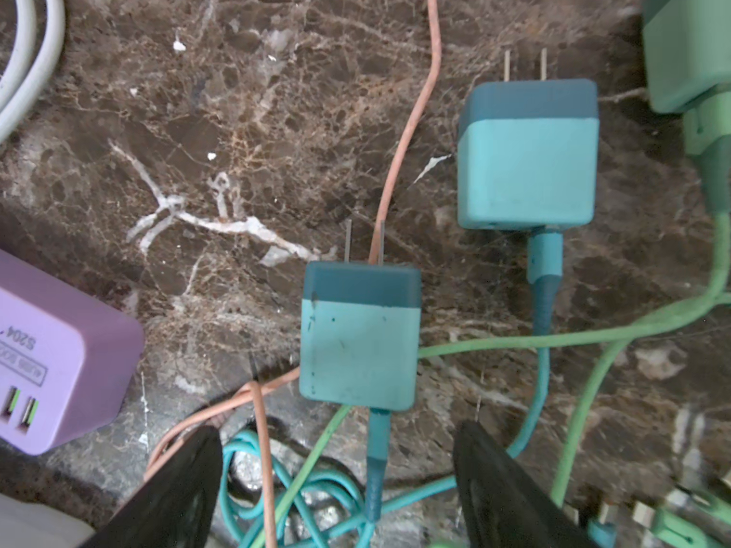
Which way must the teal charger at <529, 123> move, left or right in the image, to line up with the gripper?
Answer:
left
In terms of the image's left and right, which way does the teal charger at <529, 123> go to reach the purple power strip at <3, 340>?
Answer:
left
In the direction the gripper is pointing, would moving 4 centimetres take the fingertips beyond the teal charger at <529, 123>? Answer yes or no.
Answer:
no
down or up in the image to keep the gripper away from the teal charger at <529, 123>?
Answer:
down
